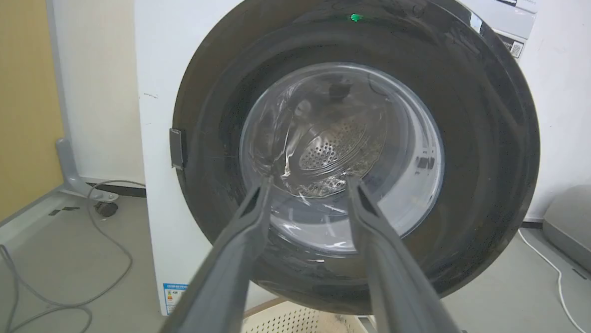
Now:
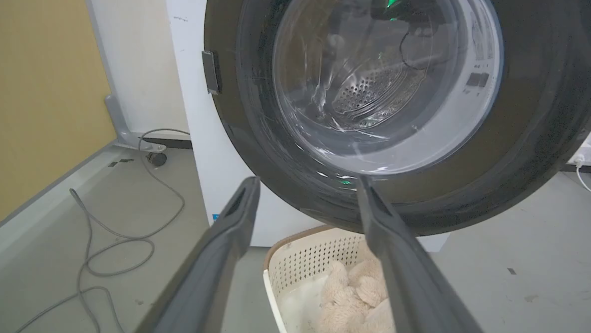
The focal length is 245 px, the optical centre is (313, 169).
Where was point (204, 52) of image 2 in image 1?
[172, 130]
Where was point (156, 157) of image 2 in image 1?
[106, 207]
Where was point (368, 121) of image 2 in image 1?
[330, 193]
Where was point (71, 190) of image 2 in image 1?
[0, 246]
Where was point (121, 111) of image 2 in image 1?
[72, 156]
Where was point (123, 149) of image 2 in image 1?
[69, 196]
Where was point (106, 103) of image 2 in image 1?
[57, 146]
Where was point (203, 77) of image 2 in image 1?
[168, 151]
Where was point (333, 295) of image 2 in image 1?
out of view
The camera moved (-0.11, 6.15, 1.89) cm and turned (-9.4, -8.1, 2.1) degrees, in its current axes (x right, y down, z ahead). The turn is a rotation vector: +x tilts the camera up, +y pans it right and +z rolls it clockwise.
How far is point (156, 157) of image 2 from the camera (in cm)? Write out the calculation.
Match in image 1: (106, 207)
Lens distortion: too large to triangulate
Depth by eye ≈ 98.0 cm
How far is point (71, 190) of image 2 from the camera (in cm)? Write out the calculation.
Match in image 1: (0, 246)
Lens distortion: too large to triangulate
Depth by eye ≈ 76.6 cm
